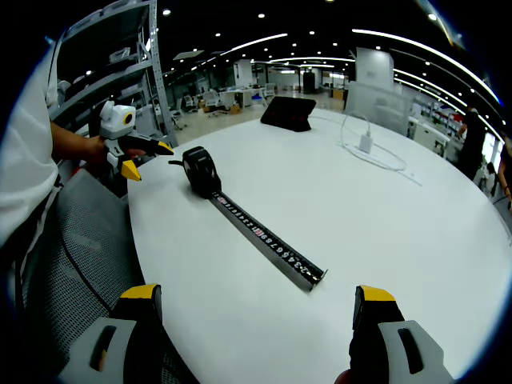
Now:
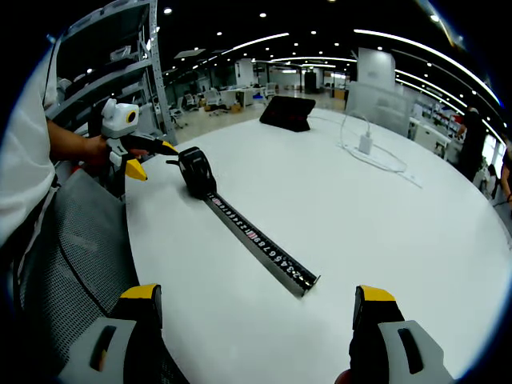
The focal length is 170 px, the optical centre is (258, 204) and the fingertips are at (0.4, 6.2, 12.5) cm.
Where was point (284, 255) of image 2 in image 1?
[291, 251]
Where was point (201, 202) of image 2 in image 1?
[205, 201]
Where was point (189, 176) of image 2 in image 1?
[193, 175]
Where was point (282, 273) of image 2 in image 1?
[290, 268]
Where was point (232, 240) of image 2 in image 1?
[237, 238]
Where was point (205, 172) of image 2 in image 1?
[210, 171]
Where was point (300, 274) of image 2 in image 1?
[307, 269]
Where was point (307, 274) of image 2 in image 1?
[314, 269]
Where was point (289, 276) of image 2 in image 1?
[296, 271]
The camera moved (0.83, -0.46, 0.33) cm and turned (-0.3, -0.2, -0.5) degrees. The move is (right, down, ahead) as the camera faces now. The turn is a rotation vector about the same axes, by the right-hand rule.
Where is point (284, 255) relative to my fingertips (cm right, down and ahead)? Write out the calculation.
Match in image 1: (291, 251)
Lens distortion: small
Corrected for the turn = (291, 251) rotated by (0.3, 0.2, 0.5) degrees = (291, 250)
Disparity in x = 291 - 284 = 7 px, too small to triangulate
Estimated depth ≈ 19.0 cm
Right of the camera ≈ 3.0 cm
Down from the camera ≈ 6.0 cm
Offset = (right, down, depth) - fingertips = (3.0, 6.0, 19.0) - (0.4, 6.2, 12.5) = (2.6, -0.2, 6.5) cm
Would the fingertips close on that exact spot? no
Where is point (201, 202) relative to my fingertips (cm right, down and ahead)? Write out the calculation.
Match in image 1: (205, 201)
Lens distortion: small
Corrected for the turn = (205, 201) rotated by (0.3, 0.2, 0.5) degrees = (206, 200)
Disparity in x = 206 - 201 = 5 px, too small to triangulate
Estimated depth ≈ 28.6 cm
Right of the camera ≈ -10.0 cm
Down from the camera ≈ -0.2 cm
Offset = (right, down, depth) - fingertips = (-10.0, -0.2, 28.6) - (0.4, 6.2, 12.5) = (-10.4, -6.4, 16.1) cm
Would the fingertips close on that exact spot? no
